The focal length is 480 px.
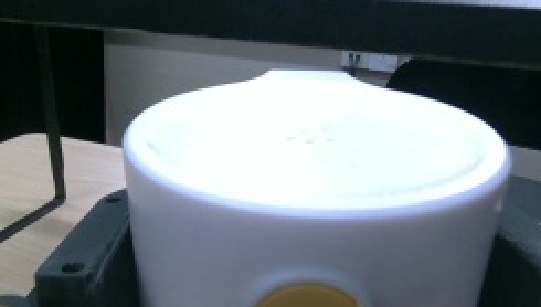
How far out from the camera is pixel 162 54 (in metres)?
1.689

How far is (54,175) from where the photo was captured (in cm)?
45.8

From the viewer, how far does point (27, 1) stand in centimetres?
17.8

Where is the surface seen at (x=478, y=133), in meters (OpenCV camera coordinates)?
(0.033, -0.003, 0.078)

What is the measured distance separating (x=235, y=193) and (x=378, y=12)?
10.3 centimetres

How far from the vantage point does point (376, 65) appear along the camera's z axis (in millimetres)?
1483

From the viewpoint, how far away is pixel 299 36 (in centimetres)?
15.3

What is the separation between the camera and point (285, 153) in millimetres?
69

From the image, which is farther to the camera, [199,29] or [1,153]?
[1,153]

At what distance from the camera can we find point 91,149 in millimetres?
613

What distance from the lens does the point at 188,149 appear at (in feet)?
0.228

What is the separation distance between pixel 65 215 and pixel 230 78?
4.060 ft

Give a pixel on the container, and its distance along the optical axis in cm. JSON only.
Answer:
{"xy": [314, 277], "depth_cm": 5.8}

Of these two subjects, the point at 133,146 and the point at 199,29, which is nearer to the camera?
the point at 133,146

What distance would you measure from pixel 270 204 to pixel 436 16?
4.12 inches

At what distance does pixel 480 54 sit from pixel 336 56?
141.2 centimetres

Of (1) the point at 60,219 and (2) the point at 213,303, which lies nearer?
(2) the point at 213,303

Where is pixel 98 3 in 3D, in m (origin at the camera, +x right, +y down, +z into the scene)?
(-0.060, -0.052, 0.169)
